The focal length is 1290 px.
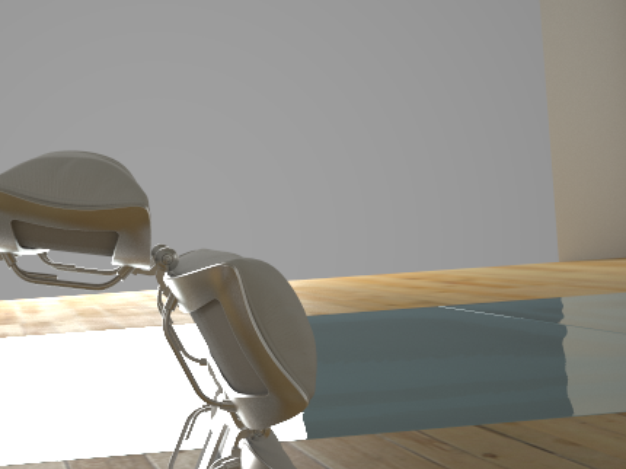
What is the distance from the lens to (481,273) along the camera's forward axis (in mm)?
6733

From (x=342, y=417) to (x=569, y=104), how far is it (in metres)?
5.65

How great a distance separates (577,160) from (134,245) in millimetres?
6779

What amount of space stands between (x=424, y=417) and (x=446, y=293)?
3.15m

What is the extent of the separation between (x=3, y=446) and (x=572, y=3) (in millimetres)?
6084

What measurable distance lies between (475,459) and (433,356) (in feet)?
4.12

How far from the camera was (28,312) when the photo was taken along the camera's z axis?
5.55 metres

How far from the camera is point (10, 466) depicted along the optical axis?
1.83 meters

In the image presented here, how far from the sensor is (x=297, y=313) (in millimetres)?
978

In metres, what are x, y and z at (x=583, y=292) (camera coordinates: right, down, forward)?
(0.98, 0.21, 4.88)

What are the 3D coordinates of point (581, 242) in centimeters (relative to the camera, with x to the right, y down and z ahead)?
(150, 4, 753)

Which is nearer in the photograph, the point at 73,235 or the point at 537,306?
the point at 73,235

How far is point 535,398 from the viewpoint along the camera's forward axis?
89.0 inches

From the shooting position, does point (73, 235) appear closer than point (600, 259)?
Yes

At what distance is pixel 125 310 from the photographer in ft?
17.3

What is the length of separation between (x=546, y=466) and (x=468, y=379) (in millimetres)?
880

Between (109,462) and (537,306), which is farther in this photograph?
(537,306)

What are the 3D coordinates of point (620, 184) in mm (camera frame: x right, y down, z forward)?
(1732, -290, 7588)

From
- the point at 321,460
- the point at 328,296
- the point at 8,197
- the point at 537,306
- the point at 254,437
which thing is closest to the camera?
the point at 8,197

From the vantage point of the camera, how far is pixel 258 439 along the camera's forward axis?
1074mm

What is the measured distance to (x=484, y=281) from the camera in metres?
5.92

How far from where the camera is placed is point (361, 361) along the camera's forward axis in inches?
116

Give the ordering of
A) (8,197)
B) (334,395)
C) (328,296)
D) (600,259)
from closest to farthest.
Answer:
1. (8,197)
2. (334,395)
3. (328,296)
4. (600,259)
